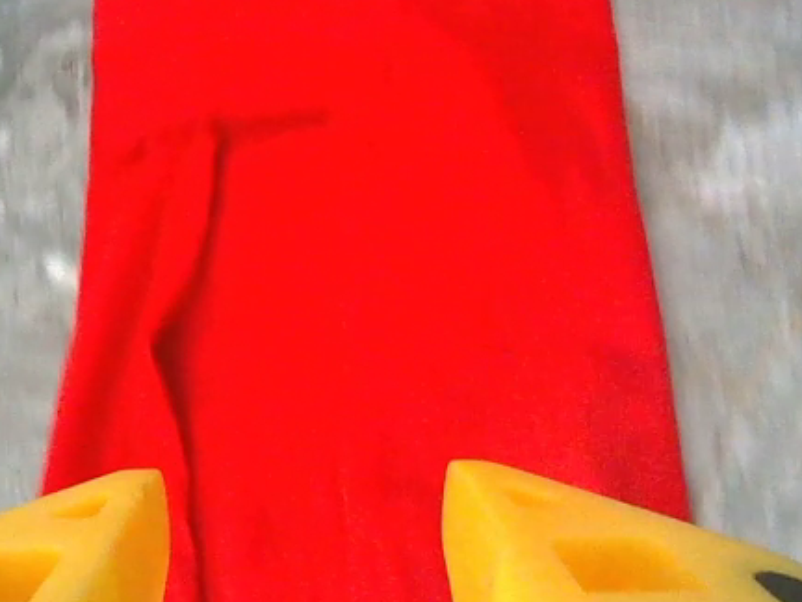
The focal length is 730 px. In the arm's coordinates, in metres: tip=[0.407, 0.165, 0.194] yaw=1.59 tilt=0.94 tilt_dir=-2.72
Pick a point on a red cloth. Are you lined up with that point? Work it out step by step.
Red cloth: pixel (366, 266)
Where the gripper would land, going straight down: (562, 512)
Gap right in the image ≈ -0.062 m
Gap up in the image ≈ 0.095 m
Image right, in the arm's axes = (cos(yaw), sin(yaw)) = (cos(1.59), sin(1.59)) = (-0.019, 1.000)
Image up, in the arm's axes = (-sin(yaw), cos(yaw)) = (-1.000, -0.019)
Move = gap right × image right + gap up × image up = -0.062 × (-0.019, 1.000) + 0.095 × (-1.000, -0.019) = (-0.094, -0.064) m
Target = tip + move = (0.407, 0.165) + (-0.094, -0.064) = (0.313, 0.101) m
Distance to move = √((-0.094)² + (-0.064)²) = 0.114 m
Lined up (within 0.02 m)? 0.114 ≥ 0.02, so no
